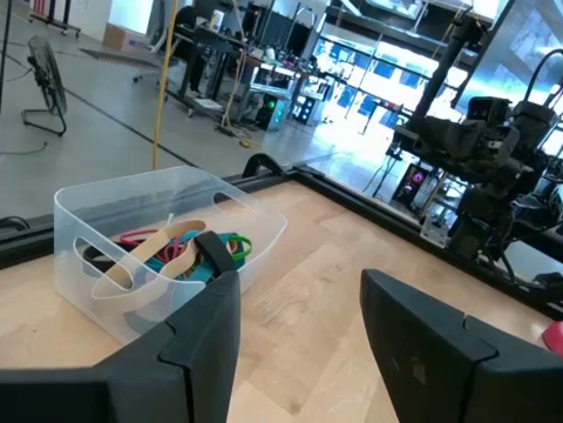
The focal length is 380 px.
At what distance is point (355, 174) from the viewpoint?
3845 millimetres

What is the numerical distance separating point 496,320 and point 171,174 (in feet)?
1.686

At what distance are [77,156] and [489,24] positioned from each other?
221.5cm

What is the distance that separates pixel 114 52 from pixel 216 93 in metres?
2.013

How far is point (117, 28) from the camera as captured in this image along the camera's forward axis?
5033 mm

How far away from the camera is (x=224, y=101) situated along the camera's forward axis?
427.6 cm

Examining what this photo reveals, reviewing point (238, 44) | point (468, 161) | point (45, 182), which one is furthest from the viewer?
point (238, 44)

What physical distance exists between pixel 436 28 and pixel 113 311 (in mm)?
4863

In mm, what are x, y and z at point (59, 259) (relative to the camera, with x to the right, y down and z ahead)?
(-176, 38, 291)

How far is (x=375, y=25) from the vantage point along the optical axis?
4.373 meters

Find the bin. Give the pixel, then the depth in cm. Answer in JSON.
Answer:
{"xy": [79, 236], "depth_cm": 26.9}

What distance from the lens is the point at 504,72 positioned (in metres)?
1.196

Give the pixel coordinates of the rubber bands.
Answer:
[173,248]

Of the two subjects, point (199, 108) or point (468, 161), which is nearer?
point (468, 161)

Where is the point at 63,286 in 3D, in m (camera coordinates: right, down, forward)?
(-0.177, 0.060, 0.298)

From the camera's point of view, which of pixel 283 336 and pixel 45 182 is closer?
pixel 283 336

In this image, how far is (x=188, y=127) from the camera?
366.6 cm

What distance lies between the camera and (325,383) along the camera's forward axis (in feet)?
1.080

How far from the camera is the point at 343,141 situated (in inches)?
183.93
